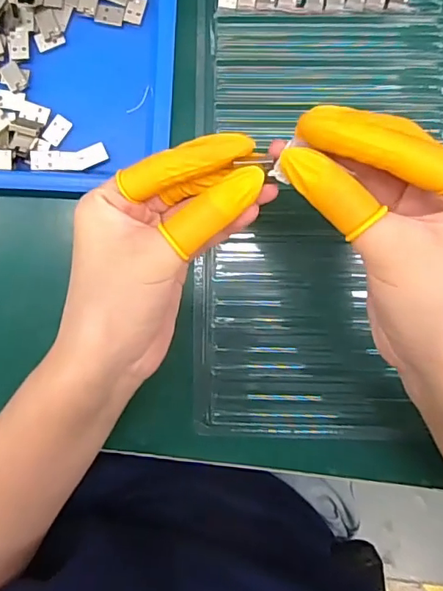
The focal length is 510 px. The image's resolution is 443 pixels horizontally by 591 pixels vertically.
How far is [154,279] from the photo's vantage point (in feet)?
0.727

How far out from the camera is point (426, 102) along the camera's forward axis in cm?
32.3

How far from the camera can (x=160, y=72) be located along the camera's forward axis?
0.289 metres

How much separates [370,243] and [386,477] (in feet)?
0.610

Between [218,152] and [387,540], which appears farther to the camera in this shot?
[387,540]

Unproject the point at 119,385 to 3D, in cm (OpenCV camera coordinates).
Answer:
(-4.9, 4.0, 24.4)

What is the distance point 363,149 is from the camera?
0.202m

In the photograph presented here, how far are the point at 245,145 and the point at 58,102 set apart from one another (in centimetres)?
15.4

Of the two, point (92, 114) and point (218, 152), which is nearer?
point (218, 152)

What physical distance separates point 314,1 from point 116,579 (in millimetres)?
356

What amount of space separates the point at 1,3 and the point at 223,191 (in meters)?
0.206

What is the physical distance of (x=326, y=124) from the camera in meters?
0.199

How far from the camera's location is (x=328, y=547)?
47.5 centimetres

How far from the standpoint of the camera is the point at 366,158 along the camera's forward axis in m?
0.204

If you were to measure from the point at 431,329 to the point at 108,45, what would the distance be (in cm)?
25.0

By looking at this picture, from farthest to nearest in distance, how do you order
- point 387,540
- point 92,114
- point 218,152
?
point 387,540, point 92,114, point 218,152

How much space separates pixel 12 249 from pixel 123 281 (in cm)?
13.0

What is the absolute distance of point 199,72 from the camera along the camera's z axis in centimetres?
31.3

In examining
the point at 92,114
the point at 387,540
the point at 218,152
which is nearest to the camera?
the point at 218,152

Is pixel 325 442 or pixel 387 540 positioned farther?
pixel 387 540

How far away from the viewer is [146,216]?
0.814 feet

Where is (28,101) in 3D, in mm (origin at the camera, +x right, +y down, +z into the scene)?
(-122, -124, 300)

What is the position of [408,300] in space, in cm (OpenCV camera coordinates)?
(7.1, 0.0, 20.9)
